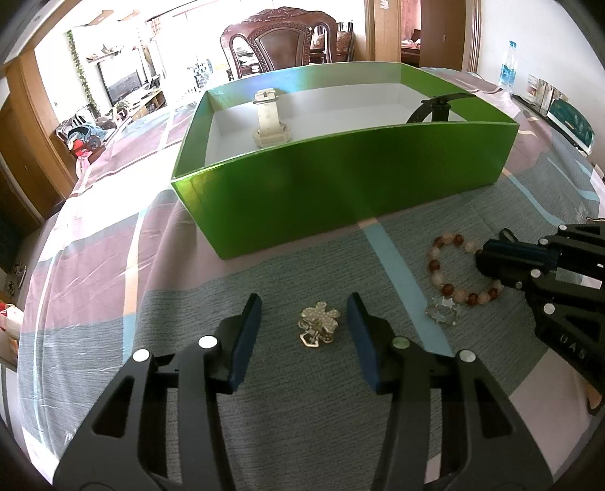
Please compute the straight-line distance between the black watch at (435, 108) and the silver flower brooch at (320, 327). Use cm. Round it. 18
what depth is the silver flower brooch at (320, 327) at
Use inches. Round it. 5
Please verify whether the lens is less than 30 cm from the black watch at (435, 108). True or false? true
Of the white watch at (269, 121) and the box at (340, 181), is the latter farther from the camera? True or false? false
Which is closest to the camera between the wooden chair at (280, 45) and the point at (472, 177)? point at (472, 177)
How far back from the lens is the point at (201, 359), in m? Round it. 0.06
